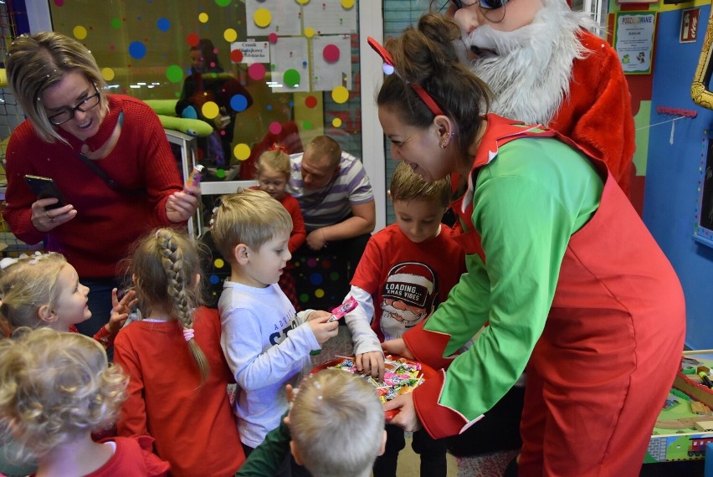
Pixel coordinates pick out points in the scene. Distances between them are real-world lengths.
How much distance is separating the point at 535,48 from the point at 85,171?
142cm

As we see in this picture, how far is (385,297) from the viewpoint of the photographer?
1952 millimetres

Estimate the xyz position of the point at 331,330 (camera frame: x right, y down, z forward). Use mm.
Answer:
(-64, 237, 1511)

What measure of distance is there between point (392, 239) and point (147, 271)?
829 millimetres

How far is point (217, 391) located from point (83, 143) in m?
0.93

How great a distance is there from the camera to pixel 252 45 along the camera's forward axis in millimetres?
3275

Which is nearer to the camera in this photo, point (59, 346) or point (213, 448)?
point (59, 346)

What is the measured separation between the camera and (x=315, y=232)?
9.99 ft

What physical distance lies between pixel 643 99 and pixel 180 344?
287cm

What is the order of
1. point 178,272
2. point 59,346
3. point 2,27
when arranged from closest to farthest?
point 59,346 < point 178,272 < point 2,27

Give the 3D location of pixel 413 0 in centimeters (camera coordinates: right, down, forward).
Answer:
(33, -136, 335)

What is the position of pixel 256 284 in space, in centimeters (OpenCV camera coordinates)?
(-27, 12, 157)

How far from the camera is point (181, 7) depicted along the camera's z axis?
3.22 metres

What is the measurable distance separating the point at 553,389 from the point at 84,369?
3.32ft

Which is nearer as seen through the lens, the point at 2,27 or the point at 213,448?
the point at 213,448

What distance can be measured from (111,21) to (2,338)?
2264 mm

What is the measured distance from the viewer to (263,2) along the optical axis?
10.6ft

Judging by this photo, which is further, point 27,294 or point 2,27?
point 2,27

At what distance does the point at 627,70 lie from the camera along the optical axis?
3178mm

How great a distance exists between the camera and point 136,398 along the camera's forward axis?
4.62 ft

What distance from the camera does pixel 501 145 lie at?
1189mm

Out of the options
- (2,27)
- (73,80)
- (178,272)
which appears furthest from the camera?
(2,27)

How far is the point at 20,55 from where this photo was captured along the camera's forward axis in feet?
5.43
